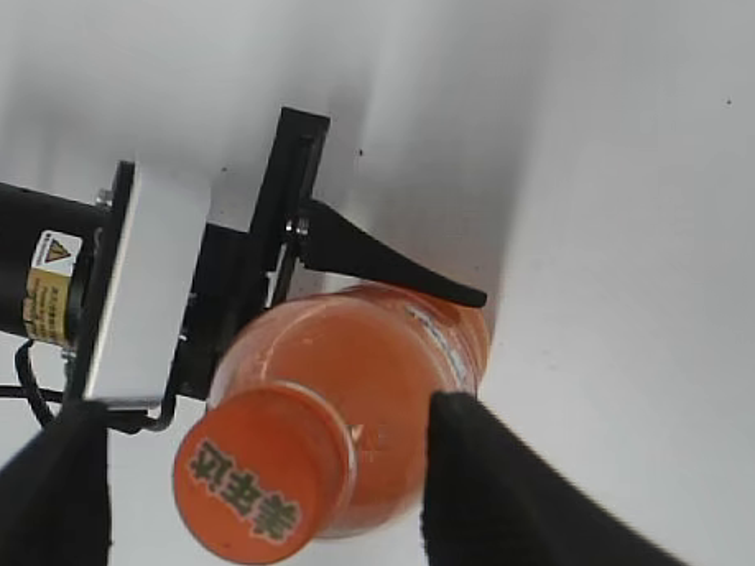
Give me the in-plane correction for aiming the gripper at the orange cap.
Left: 0.0 inches; down: 1.2 inches.

How much do the fingers need to go left or right to get in line with the label at pixel (45, 310)?
Left: 3.6 inches.

How far should the hand move laterally to line up with the bottle?
Right: 0.4 inches.

